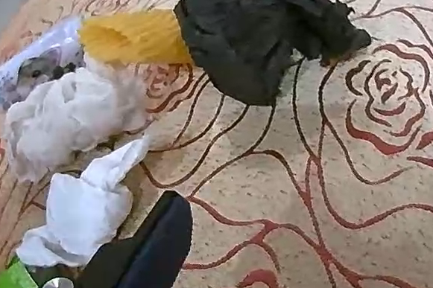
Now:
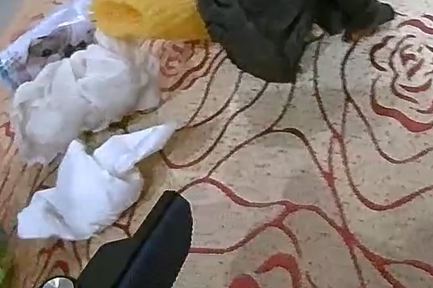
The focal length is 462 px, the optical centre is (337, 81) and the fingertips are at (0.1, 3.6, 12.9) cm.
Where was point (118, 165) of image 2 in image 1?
[110, 179]
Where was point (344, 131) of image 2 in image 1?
[321, 153]
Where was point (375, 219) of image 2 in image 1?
[349, 237]
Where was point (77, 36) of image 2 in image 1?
[65, 58]
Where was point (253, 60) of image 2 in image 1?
[235, 85]
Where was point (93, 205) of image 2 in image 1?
[89, 222]
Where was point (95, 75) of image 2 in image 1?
[83, 97]
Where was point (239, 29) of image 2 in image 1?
[221, 55]
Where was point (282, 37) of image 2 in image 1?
[262, 63]
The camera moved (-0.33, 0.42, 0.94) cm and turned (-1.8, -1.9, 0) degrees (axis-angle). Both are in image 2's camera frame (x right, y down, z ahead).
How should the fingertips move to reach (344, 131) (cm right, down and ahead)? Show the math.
Same point in image 1: (321, 153)
Lens distortion: small
With the camera's turn undone = (321, 153) rotated by (1.8, 1.9, 0) degrees = (336, 138)
Shift in x = 336 - 344 = -8 px, too small to triangulate
Estimated depth ≈ 18.4 cm
Right of the camera = (x - centre x) · depth / focal length = (344 - 337) · 18.4 / 462 = 0.3 cm
Down from the camera = (y - centre y) · depth / focal length = (131 - 81) · 18.4 / 462 = 2.0 cm
From the fingertips = (right, down, depth) - fingertips = (0.3, 2.0, 18.4) - (0.1, 3.6, 12.9) = (0.2, -1.6, 5.5) cm
Would the fingertips close on that exact spot? no
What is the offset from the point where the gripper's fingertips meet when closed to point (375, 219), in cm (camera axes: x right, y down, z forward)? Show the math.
Same point in image 1: (349, 237)
Lens distortion: small
With the camera's turn undone = (349, 237) rotated by (1.8, 1.9, 0) degrees = (364, 221)
Shift in x = 364 - 375 = -11 px
Pixels from centre = 364 - 337 = 27 px
Depth = (focal length · move right - pixels from centre · move ahead) / shift = (462 · (-0.33) - 27 · 0.94) / (-11) = (-152.46 - 25.38) / (-11) = -177.84 / (-11) = 16.2 cm
Right of the camera ≈ 1.3 cm
Down from the camera ≈ 5.0 cm
From the fingertips = (right, down, depth) - fingertips = (1.3, 5.0, 16.2) - (0.1, 3.6, 12.9) = (1.2, 1.4, 3.3) cm
Would the fingertips close on that exact spot? no
